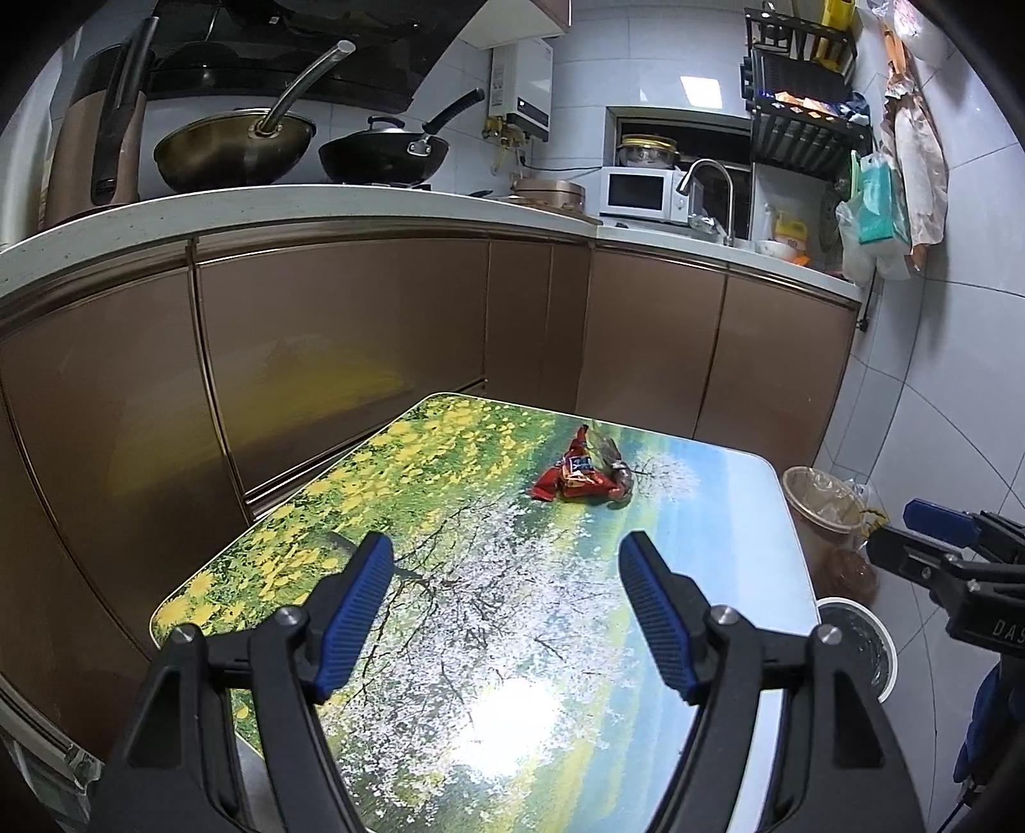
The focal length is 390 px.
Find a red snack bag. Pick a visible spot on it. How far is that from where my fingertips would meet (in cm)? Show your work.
Where the fingertips would meet: pixel (506, 534), depth ≈ 13.1 cm
Red snack bag: pixel (574, 473), depth ≈ 42.7 cm
Forward = object depth - fingertip depth = 42.7 - 13.1 = 29.6 cm
Right of the fingertips ≈ 7.5 cm
Down from the fingertips ≈ 1.1 cm
Straight-line distance = sqrt(forward^2 + right^2 + down^2) = sqrt(29.6^2 + 7.5^2 + 1.1^2) = 30.6 cm
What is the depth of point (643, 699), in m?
0.222
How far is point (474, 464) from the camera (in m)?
0.494
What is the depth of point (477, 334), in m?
0.792
